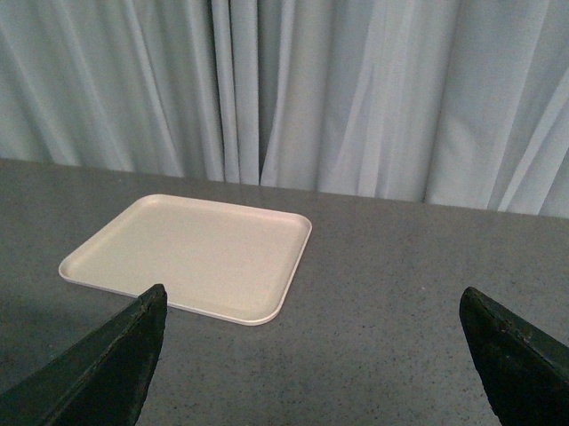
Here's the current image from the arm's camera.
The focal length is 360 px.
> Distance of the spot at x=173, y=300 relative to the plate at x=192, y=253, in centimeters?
9
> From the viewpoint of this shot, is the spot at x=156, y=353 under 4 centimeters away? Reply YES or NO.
NO
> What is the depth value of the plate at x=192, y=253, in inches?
20
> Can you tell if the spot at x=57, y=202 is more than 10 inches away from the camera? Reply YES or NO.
YES
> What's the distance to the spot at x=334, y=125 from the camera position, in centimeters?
58
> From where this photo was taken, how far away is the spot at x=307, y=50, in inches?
21
